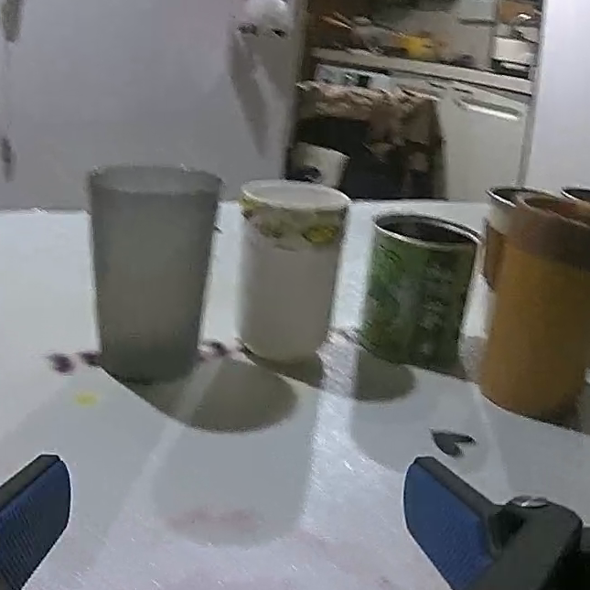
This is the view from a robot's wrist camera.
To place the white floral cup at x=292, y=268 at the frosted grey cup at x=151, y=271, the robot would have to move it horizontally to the left in the image.
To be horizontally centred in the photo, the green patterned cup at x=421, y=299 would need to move left.
